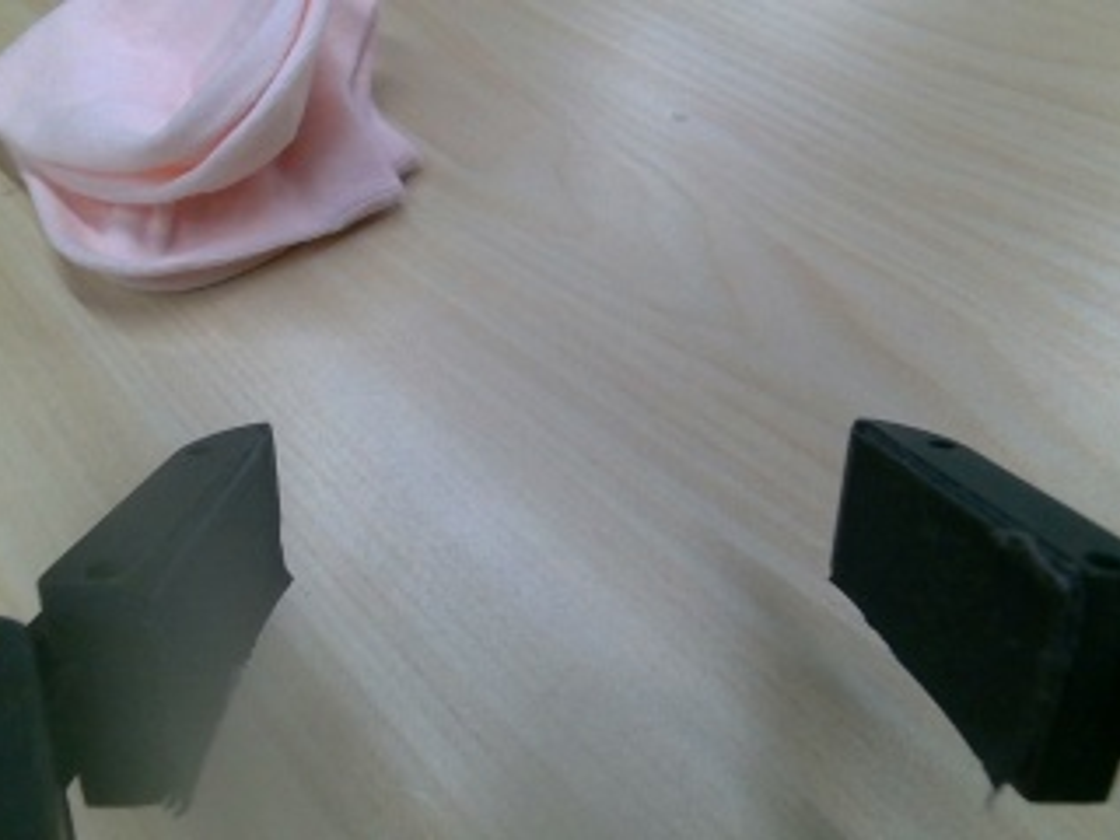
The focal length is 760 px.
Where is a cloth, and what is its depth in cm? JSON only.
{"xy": [197, 134], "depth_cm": 14.1}
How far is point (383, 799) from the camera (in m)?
0.10
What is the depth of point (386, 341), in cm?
15.0
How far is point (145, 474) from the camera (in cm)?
13.5
